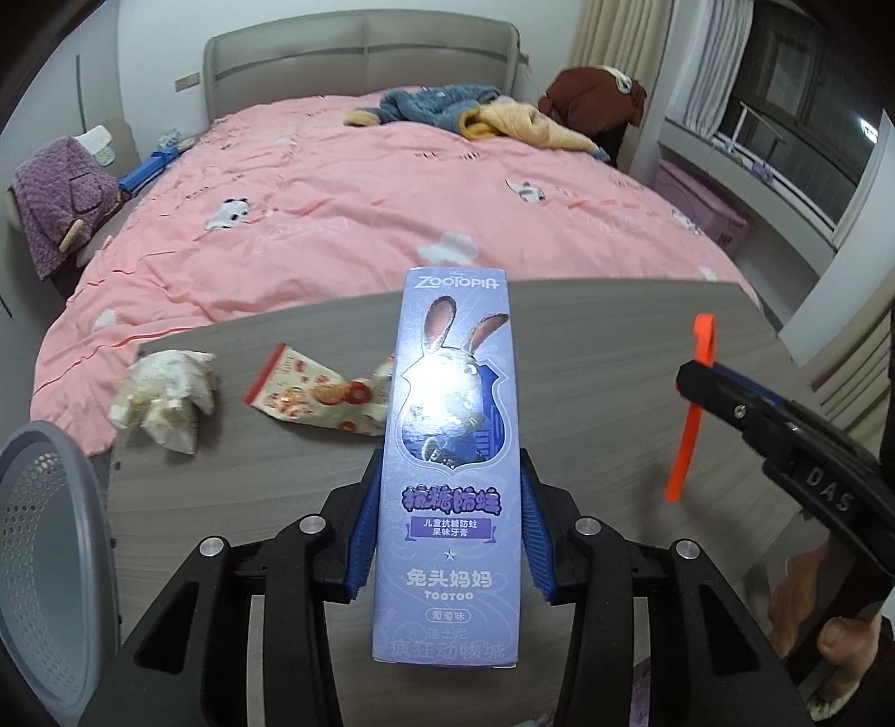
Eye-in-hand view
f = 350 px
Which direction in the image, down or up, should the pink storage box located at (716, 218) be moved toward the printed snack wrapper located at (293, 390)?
down
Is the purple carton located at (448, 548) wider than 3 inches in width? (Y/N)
N
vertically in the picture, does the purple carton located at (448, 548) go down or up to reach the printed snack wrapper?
up
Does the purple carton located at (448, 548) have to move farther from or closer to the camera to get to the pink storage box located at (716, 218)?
farther
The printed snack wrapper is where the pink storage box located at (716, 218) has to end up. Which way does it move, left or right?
left
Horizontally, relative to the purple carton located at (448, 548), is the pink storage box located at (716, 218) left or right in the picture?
right
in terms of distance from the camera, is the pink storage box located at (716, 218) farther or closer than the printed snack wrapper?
farther
